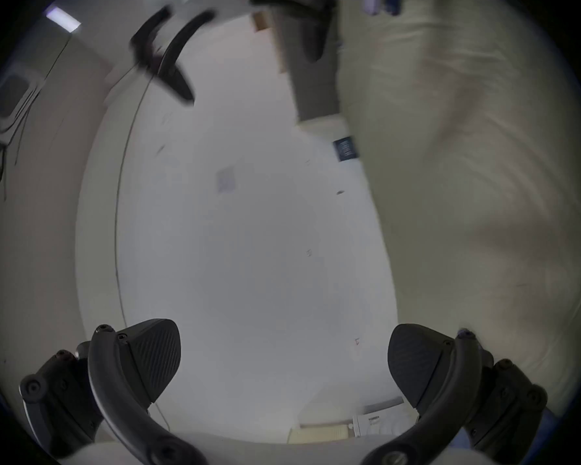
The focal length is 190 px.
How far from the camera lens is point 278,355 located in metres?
1.087

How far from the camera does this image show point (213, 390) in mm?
1113

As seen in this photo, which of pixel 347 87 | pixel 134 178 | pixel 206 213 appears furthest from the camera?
pixel 134 178

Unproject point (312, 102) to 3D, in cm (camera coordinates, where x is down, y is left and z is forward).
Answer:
(-83.6, -14.6, 99.8)

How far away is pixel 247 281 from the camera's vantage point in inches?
46.78

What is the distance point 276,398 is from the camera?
1033 mm

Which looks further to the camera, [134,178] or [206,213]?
[134,178]

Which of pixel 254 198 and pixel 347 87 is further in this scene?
pixel 254 198

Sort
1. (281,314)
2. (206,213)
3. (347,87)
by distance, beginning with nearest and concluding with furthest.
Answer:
(347,87)
(281,314)
(206,213)

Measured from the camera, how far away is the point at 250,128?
135.2cm

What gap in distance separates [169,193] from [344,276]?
1572 mm

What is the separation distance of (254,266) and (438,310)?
3.424 feet

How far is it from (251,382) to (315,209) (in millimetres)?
1365

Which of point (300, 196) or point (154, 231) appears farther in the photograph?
point (154, 231)

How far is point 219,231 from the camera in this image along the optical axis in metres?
1.265

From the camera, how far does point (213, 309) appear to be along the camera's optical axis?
1203 mm

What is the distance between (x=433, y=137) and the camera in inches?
12.92

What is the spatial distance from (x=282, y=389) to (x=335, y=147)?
5.937 feet

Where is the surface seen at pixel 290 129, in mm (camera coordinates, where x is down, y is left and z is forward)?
(-793, -5, 1284)

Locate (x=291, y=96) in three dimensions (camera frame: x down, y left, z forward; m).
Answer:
(-1.196, -0.014, 1.345)

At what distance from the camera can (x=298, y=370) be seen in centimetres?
104.9

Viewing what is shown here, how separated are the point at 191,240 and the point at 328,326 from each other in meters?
1.160

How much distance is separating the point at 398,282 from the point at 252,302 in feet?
2.987
